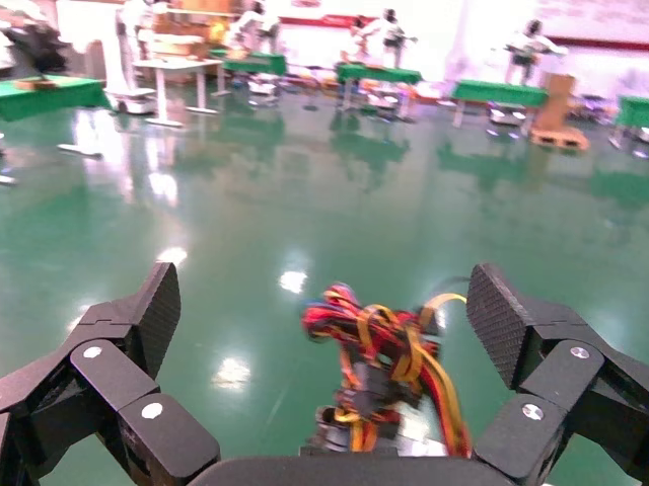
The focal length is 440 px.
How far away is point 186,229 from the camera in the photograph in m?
2.639

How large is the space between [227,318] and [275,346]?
27.9cm

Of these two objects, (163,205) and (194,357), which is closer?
(194,357)

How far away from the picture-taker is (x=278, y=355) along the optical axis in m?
1.759

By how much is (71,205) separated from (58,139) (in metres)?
1.665

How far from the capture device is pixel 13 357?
1622 millimetres

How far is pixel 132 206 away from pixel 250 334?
60.09 inches

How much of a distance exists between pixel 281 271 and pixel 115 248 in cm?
94.3

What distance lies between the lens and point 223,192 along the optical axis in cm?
319.5

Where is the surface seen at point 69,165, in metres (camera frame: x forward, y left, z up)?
(3.451, 2.074, 0.632)

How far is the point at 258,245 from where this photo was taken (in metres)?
2.538

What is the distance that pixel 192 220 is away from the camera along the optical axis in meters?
2.755

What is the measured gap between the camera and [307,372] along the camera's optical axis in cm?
169.8

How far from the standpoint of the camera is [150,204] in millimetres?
2924

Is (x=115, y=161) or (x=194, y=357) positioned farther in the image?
(x=115, y=161)

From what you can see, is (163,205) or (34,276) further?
(163,205)

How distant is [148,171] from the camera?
346.6 cm

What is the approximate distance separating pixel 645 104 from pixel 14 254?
22.051ft

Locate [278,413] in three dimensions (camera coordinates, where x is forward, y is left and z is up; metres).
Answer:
(1.519, 0.162, -0.593)

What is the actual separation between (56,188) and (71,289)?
1.373 meters

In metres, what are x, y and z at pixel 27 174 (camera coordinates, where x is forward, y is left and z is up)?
(3.221, 2.271, 0.525)
